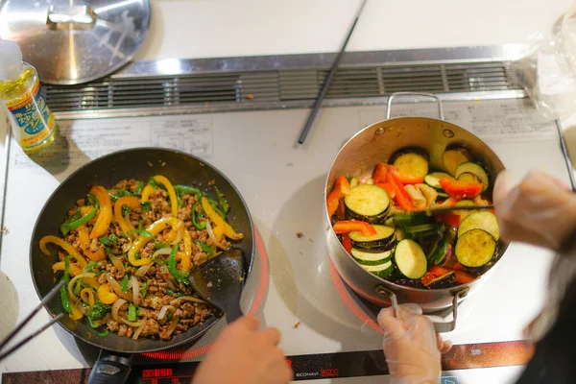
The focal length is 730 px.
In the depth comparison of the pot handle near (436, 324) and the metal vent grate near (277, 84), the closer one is the pot handle.
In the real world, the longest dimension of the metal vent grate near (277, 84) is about 0.638 metres.
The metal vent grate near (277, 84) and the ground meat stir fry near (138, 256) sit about 0.306 metres from each other.
